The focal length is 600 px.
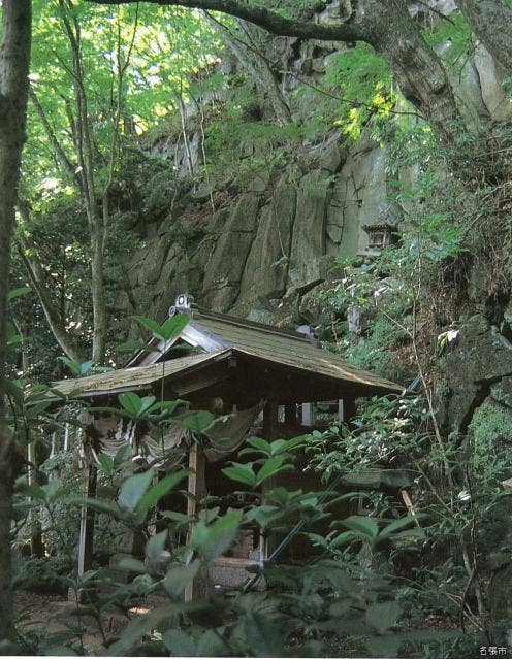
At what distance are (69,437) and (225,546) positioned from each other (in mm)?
9611

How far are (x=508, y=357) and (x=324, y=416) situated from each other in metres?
4.46

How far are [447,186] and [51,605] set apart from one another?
6331 mm

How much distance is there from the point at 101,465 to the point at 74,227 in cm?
1289

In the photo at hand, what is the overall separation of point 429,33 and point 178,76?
304 inches

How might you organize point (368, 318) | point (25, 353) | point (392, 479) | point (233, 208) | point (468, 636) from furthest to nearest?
point (233, 208) → point (25, 353) → point (368, 318) → point (392, 479) → point (468, 636)

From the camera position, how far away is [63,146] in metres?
12.5

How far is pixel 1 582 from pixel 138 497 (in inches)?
16.9

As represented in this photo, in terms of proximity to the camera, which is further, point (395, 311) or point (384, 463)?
point (395, 311)

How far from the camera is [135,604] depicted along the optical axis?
6.73 ft

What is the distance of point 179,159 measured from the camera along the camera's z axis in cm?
2038

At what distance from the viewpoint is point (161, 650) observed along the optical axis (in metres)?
1.25

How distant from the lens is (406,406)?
4.27 meters

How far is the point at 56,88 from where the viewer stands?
10.1 m

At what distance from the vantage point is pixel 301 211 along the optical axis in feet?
51.0

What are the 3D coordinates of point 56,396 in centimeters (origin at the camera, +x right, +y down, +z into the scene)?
(-69, 23, 207)

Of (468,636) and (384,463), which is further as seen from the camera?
(384,463)

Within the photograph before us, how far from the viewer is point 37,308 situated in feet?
44.5

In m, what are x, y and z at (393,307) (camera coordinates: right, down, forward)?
(1.68, -0.26, 7.30)

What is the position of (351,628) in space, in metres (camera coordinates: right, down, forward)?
(0.18, 0.57, 1.14)

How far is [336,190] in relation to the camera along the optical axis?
15500 mm

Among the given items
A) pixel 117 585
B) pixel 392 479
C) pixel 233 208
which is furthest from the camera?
pixel 233 208

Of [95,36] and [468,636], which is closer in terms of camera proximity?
[468,636]
